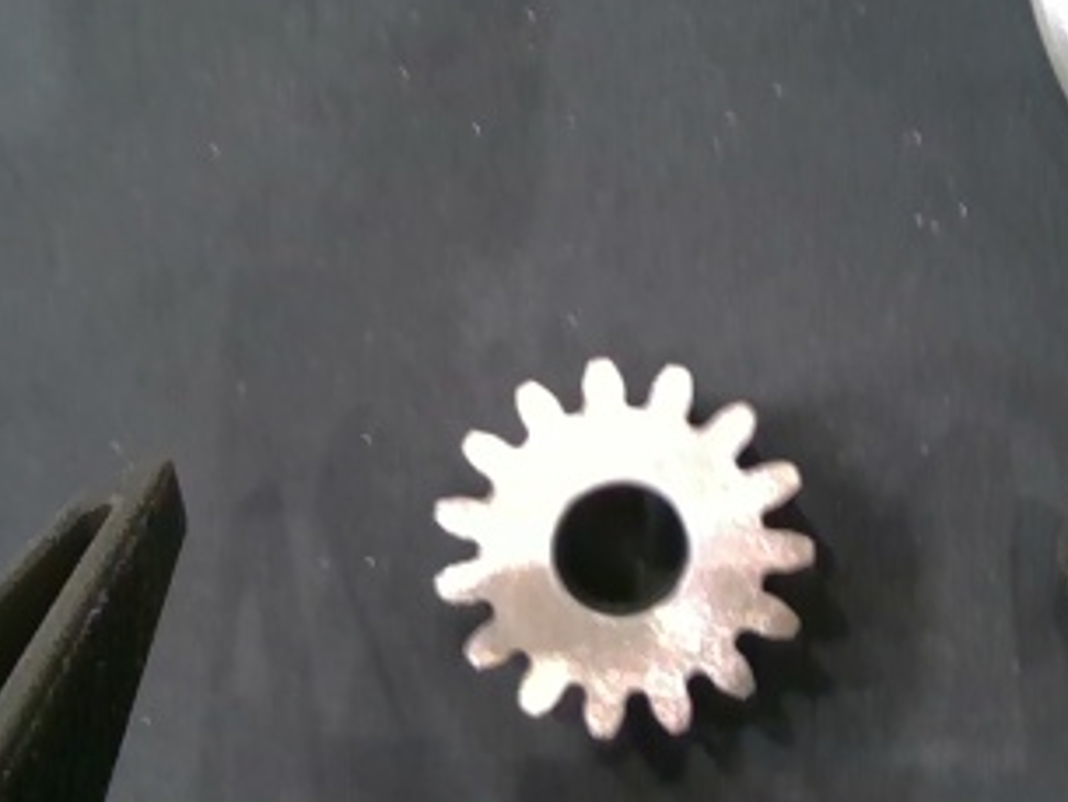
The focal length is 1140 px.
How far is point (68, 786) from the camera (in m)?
0.09
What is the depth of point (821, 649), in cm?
15.0
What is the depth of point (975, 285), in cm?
14.5
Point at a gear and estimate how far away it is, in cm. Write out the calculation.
Location: (611, 642)
Edges: (520, 654), (755, 419)
Apparent size = sqrt((755 - 520)**2 + (654 - 419)**2) = 332 px
True size ~ 3.7 cm
Depth = focal length * true size / apparent size = 1140 * 3.7 / 332 = 12.7 cm
